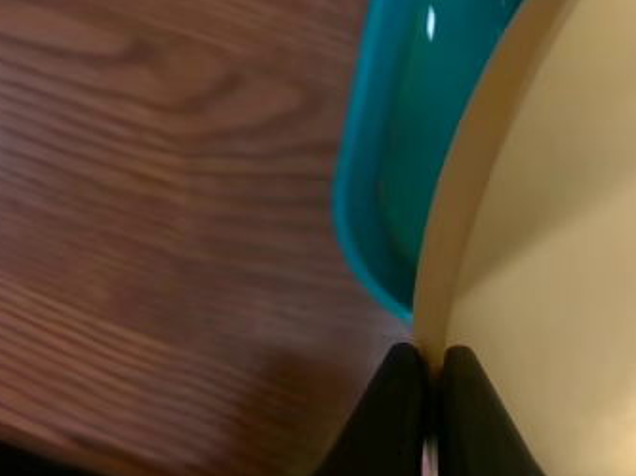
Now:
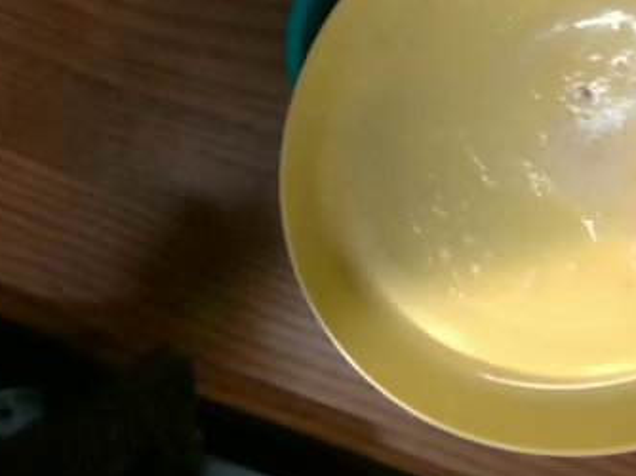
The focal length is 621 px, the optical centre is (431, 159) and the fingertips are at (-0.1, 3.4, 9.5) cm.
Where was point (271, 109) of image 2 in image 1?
[331, 269]
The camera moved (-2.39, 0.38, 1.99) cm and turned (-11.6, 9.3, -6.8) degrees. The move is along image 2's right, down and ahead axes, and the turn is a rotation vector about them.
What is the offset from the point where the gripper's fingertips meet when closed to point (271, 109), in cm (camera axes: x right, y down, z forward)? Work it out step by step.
In image 1: (331, 269)
Lens distortion: small
Corrected for the turn = (331, 269) rotated by (11.6, -9.3, 6.8) degrees = (221, 125)
Disparity in x = 221 − 271 = -50 px
Pixels from centre = 221 − 431 = -210 px
Depth = (focal length × move right − pixels from centre × move ahead) ÷ disparity = (621 × (-2.39) − (-210) × 1.99) ÷ (-50) = (-1484.19 − (-417.9)) ÷ (-50) = -1066.29 ÷ (-50) = 21.3 cm
Right of the camera = (x − centre x) × depth ÷ focal length = (271 − 431) × 21.3 ÷ 621 = -5.5 cm
Down from the camera = (y − centre y) × depth ÷ focal length = (109 − 159) × 21.3 ÷ 621 = -1.7 cm
From the fingertips = (right, down, depth) − fingertips = (-5.5, -1.7, 21.3) − (-0.1, 3.4, 9.5) = (-5.4, -5.1, 11.8) cm
If I closed now, would that point be between the fingertips? no
